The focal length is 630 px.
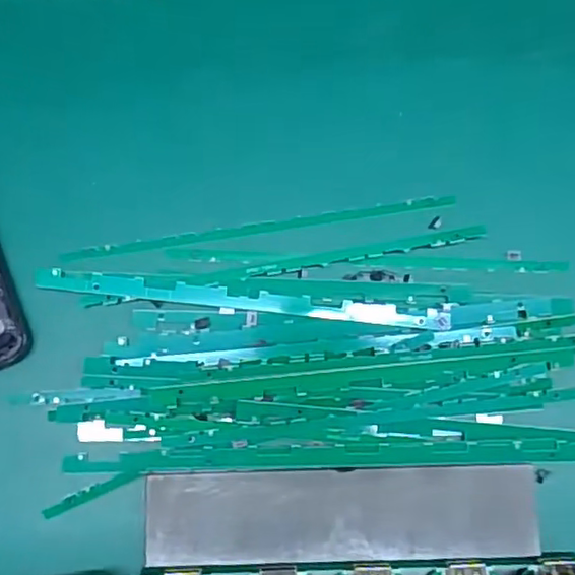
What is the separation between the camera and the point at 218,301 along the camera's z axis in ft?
0.84

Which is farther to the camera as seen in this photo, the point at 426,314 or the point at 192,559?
the point at 426,314

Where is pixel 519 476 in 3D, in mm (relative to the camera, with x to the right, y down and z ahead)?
(88, 72, 238)

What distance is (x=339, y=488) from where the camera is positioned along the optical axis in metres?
0.24

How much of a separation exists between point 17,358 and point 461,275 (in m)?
0.18

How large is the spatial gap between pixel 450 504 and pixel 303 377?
0.07m

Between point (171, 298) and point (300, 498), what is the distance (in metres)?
0.09

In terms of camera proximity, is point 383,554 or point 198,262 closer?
point 383,554

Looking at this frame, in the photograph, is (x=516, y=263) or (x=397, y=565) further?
(x=516, y=263)

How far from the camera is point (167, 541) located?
23.2cm

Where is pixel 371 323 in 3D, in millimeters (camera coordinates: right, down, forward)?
(34, 15, 254)

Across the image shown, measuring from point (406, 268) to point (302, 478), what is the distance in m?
0.10

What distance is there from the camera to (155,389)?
0.24 meters

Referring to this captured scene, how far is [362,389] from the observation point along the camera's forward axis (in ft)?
0.81

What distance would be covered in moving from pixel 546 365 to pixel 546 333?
1.3 centimetres

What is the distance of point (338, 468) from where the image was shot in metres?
0.24

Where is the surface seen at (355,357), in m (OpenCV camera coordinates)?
(0.027, 0.028, 0.249)

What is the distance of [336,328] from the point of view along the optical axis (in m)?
0.26

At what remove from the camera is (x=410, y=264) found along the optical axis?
26.6 cm

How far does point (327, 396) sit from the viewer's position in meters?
0.25

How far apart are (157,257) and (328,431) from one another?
0.328 feet
